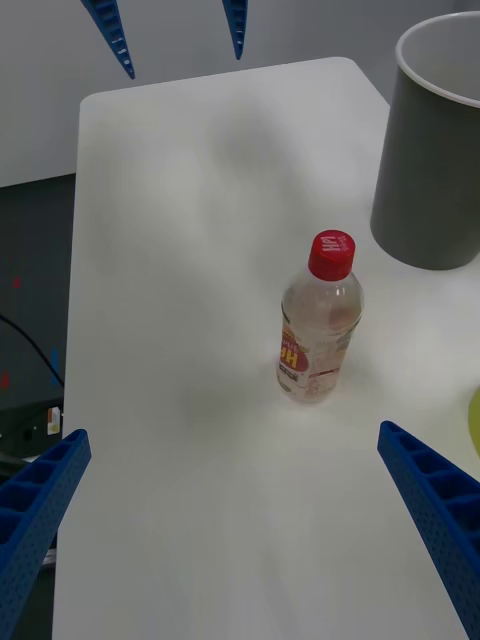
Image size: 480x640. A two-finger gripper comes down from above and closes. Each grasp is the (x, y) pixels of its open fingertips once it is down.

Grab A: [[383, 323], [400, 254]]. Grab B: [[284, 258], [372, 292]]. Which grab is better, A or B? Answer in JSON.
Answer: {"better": "B", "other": "misses"}

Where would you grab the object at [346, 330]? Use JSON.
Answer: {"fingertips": [[282, 280], [371, 287]]}

